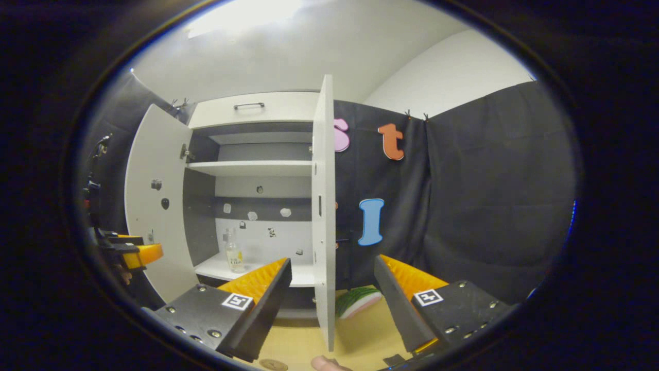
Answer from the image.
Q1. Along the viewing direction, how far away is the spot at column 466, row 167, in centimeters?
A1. Roughly 72.6 cm from the viewpoint.

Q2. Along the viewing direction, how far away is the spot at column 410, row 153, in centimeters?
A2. Roughly 100.4 cm from the viewpoint.

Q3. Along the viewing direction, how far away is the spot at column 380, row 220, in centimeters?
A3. Roughly 92.5 cm from the viewpoint.

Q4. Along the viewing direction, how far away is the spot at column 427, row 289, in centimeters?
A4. Roughly 7.5 cm from the viewpoint.

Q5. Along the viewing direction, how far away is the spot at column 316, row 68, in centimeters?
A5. Roughly 161.9 cm from the viewpoint.

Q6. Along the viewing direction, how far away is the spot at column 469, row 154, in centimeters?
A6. Roughly 70.2 cm from the viewpoint.

